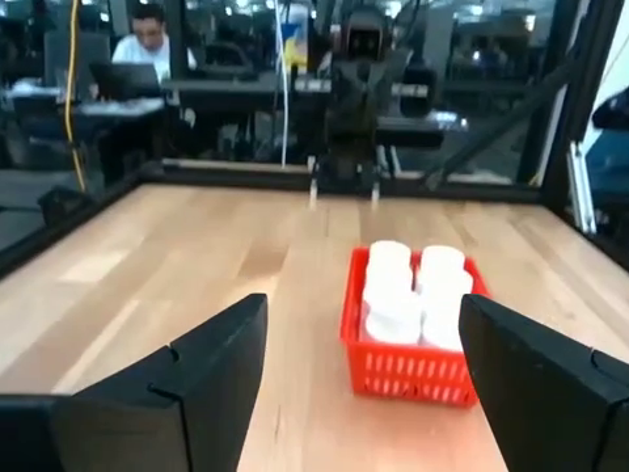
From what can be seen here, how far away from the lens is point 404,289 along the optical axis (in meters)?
0.33

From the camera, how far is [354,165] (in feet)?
2.42

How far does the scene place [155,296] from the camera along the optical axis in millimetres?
427

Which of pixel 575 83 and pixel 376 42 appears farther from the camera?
pixel 575 83

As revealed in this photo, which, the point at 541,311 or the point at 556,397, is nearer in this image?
the point at 556,397

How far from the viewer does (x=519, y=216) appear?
0.71 metres

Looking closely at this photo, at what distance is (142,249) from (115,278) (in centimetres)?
7.5

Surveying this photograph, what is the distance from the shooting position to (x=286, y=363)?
1.111 ft

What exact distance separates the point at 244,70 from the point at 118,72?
5.374 feet

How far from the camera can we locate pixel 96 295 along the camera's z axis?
426 mm

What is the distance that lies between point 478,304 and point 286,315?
0.32 m

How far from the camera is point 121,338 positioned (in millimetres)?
362

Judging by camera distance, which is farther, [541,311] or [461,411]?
[541,311]

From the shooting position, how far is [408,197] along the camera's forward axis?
768mm

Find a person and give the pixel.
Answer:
[148, 37]

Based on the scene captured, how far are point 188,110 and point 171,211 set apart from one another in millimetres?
590

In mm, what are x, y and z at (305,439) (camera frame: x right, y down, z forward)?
(-6, 132, 271)

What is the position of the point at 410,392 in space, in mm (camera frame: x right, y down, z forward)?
(70, 115, 308)
